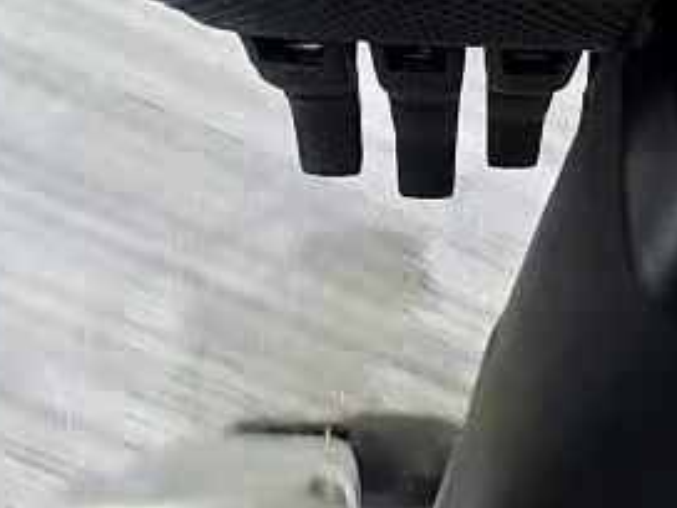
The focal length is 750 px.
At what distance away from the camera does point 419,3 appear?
73mm

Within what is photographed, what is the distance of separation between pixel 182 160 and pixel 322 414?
0.741 ft

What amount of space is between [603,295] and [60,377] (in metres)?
0.584

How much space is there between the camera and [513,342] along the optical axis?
8.8 cm

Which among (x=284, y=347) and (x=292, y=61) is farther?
(x=284, y=347)

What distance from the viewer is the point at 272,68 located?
0.128 m

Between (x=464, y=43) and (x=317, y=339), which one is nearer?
(x=464, y=43)

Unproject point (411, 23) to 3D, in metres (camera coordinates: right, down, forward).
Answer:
(0.008, -0.025, 0.079)

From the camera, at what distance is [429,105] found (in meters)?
0.140

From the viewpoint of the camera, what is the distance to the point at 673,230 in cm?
5.8

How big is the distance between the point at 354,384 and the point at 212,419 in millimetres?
102

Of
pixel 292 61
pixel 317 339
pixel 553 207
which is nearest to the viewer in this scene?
pixel 553 207

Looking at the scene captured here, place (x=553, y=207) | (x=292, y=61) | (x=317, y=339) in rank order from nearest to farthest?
1. (x=553, y=207)
2. (x=292, y=61)
3. (x=317, y=339)

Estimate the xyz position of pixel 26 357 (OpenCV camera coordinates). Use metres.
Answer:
(-0.212, 0.069, 0.610)

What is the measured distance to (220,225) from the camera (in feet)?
2.039

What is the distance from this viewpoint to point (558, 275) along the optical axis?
0.077 metres

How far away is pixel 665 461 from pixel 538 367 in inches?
0.65

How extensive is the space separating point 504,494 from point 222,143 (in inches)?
22.37

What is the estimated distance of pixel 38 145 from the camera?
0.636 m

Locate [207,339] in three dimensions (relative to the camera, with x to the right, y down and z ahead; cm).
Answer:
(-9.2, 6.1, 60.5)

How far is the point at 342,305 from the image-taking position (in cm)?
60.5

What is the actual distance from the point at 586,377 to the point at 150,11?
64.1 centimetres

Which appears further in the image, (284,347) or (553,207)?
(284,347)
